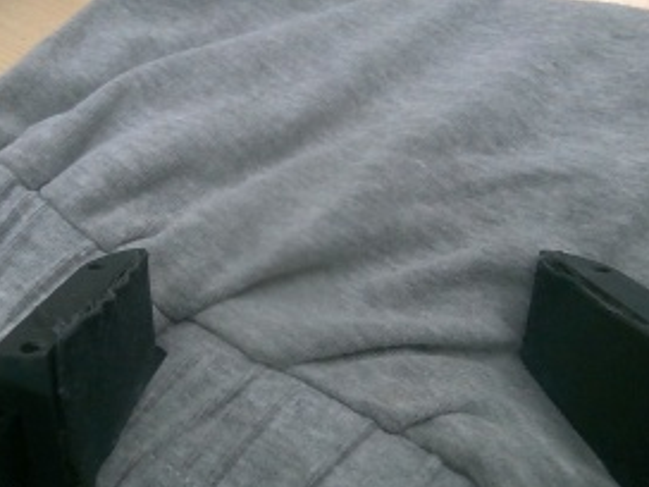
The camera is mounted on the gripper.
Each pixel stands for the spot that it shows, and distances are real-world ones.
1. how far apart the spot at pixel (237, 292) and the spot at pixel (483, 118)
Looks like 7.1 centimetres.
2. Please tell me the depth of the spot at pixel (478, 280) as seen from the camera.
Its depth is about 9.7 centimetres.
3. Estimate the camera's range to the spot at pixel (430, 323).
9.3 centimetres or so.
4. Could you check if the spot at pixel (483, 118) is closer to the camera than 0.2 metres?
yes
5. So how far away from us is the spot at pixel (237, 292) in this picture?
9.6 centimetres or so.
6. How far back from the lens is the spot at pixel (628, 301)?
7.5 centimetres from the camera.
